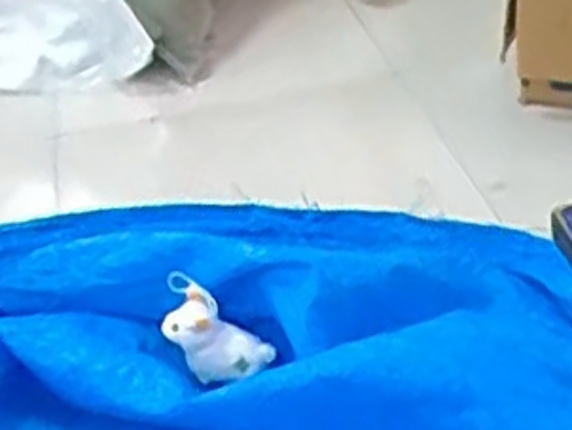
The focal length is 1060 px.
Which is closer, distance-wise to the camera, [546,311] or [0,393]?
[0,393]

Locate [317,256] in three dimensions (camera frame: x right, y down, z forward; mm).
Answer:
(36, 47, 1203)

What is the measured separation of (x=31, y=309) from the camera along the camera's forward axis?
46.78 inches

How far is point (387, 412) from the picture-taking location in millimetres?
1088

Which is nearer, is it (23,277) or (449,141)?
(23,277)

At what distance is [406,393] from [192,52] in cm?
93.0

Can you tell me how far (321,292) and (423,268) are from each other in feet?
0.507

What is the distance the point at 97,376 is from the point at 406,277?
38.9 centimetres

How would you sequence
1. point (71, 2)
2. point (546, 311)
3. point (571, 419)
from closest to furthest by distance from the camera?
point (571, 419) < point (546, 311) < point (71, 2)

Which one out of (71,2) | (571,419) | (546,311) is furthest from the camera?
(71,2)

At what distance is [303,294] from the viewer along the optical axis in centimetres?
121.0

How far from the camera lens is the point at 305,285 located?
3.963 ft

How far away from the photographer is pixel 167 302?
3.961ft

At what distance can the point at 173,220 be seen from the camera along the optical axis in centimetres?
122.8

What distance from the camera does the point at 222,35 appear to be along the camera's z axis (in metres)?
2.213

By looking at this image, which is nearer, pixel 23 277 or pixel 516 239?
pixel 23 277

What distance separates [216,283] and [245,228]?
9.3 centimetres

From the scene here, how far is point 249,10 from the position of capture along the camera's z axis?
2231mm

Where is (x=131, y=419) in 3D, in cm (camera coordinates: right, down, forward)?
(-15.5, 20.7, 110.7)

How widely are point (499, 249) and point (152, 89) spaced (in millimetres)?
692

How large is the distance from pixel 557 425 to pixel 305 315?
30.9 centimetres

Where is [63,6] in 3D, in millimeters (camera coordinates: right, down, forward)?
(-359, -339, 1759)

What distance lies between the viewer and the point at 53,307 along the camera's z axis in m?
1.201
